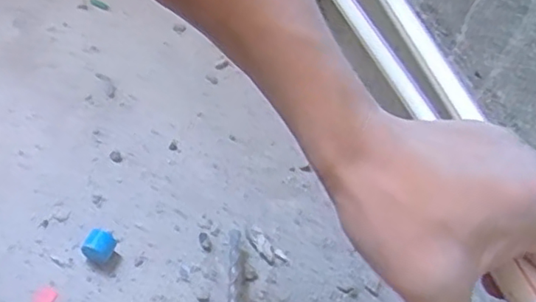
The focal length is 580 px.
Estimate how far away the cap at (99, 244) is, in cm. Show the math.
Edge pixels: (108, 231), (89, 260)
Actual size ≈ 3.3 cm
Size in the image = √((108 - 89)² + (260 - 231)²) = 35 px
Distance = focal length × actual size / size in the image = 580 × 3.3 / 35 = 54.7 cm
